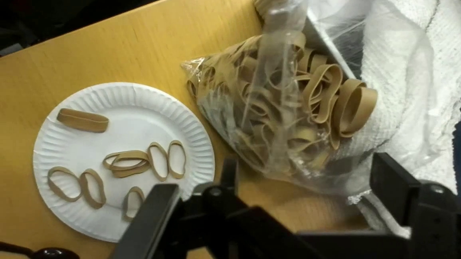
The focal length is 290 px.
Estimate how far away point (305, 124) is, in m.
0.265
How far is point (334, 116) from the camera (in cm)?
26.5
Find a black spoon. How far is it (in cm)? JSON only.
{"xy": [52, 257], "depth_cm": 40.3}
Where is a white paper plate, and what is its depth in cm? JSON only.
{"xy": [149, 117], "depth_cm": 39.0}
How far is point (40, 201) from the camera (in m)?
0.391
